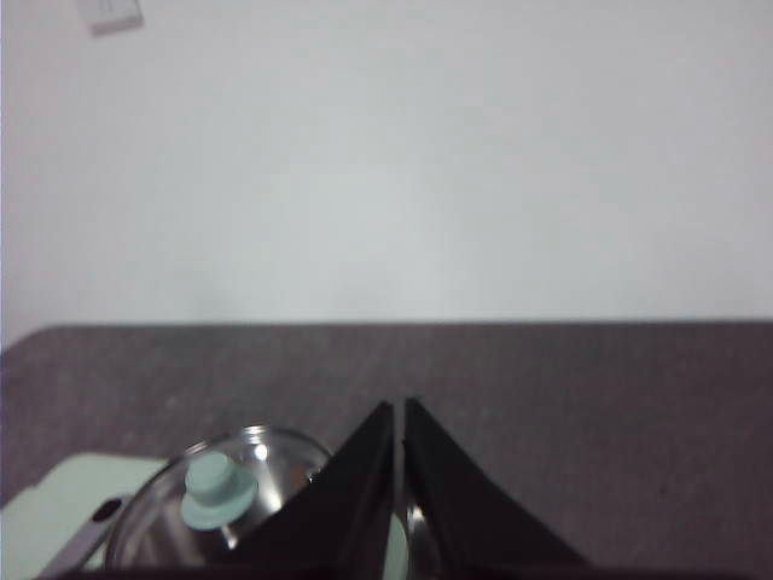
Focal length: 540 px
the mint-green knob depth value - 33.8 centimetres.
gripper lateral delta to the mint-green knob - Left by 10.8 centimetres.
